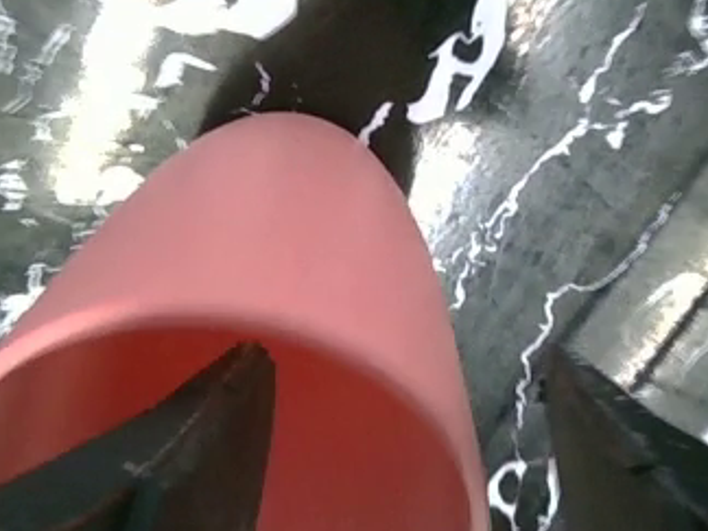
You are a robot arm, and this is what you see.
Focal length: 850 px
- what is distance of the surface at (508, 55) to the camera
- 19.2cm
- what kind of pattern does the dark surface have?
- it has a marble-like pattern with jagged white veins running across dark grey.
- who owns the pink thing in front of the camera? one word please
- unknown
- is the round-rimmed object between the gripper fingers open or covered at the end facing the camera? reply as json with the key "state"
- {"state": "open"}
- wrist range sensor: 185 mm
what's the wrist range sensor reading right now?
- the wrist range sensor reads 185 mm.
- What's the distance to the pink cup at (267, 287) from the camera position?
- 10.8cm
